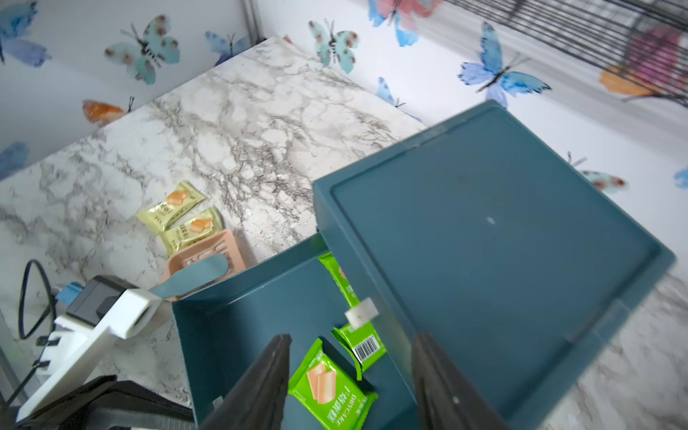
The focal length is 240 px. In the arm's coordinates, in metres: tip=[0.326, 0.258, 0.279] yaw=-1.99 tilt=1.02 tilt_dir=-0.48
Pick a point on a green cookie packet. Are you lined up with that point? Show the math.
Green cookie packet: at (321, 386)
Where the gripper would land, going straight down: (330, 364)
Error right in the image ≈ -0.008 m
Error up in the image ≈ -0.017 m
Image right, in the arm's axes = (cos(yaw), sin(yaw)) = (cos(-1.99), sin(-1.99)) = (-0.407, -0.913)
Image up, in the arm's axes = (-sin(yaw), cos(yaw)) = (0.913, -0.407)
Move = error right * image right + error up * image up = -0.008 * (-0.407, -0.913) + (-0.017) * (0.913, -0.407) = (-0.012, 0.014) m
Goal = tip + move = (0.326, 0.258) + (-0.012, 0.014) = (0.314, 0.272) m
Length of the move = sqrt((-0.012)^2 + 0.014^2) = 0.018 m
Lined up (within 0.02 m)? 0.018 < 0.02, so yes
